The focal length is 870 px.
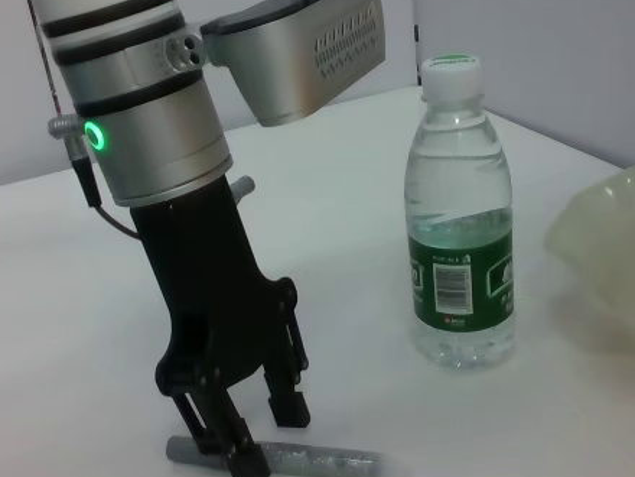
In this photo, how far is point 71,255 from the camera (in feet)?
2.358

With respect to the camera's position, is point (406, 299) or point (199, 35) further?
point (406, 299)

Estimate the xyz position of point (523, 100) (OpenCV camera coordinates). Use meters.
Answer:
(0.201, -0.135, 0.848)

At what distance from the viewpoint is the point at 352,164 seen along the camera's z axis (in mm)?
825

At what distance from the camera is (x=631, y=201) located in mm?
581

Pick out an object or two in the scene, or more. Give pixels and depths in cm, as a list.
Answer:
- grey glitter glue [331, 461]: 44.1 cm
- pale fruit plate [609, 242]: 56.7 cm
- bottle [458, 242]: 47.1 cm

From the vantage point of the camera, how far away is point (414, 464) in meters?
0.445

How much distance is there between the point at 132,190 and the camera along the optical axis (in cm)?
36.9

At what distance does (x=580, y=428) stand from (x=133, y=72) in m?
0.286

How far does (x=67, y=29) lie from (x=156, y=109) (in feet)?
0.148

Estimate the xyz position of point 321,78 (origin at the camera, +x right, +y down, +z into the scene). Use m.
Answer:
(0.001, -0.067, 0.364)

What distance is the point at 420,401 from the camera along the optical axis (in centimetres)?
49.1

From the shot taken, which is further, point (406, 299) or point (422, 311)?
point (406, 299)

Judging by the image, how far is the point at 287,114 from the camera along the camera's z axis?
36.0 centimetres

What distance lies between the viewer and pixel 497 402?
481mm

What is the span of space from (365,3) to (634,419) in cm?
25.4

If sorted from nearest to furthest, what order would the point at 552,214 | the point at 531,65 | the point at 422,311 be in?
1. the point at 422,311
2. the point at 552,214
3. the point at 531,65

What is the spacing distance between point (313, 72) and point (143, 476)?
236 mm
